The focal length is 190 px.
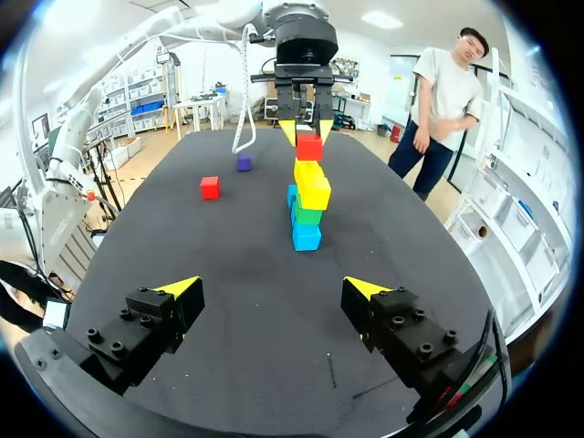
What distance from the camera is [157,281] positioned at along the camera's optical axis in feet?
0.64

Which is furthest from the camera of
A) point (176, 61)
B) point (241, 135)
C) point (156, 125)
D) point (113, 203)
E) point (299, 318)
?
point (156, 125)

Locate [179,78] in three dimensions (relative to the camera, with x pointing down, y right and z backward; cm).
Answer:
(-290.9, -217.5, -301.6)

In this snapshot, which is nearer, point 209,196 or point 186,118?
point 209,196

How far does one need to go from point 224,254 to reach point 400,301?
0.22m

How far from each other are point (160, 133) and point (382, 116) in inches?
213.12

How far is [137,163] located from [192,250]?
2848mm

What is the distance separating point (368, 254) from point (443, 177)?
12.634 feet

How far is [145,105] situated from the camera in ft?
10.24

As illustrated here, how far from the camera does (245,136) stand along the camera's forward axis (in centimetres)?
62.2

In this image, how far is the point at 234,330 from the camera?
165mm

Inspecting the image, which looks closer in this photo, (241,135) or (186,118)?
(241,135)

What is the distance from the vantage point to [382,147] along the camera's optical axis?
3265mm

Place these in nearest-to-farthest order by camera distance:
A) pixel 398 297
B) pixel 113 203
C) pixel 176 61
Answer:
pixel 398 297, pixel 113 203, pixel 176 61

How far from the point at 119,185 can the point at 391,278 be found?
2.58 meters

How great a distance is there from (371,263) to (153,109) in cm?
481.0

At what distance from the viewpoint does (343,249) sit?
25.9cm

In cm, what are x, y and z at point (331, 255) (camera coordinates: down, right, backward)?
(5.7, 7.1, -25.2)

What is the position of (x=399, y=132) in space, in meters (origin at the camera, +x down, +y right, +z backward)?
(-1.908, 2.848, -3.669)

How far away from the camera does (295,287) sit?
0.21 meters

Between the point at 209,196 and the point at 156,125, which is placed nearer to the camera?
the point at 209,196

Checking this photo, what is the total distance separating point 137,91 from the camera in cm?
282.7

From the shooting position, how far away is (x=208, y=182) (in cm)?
32.2
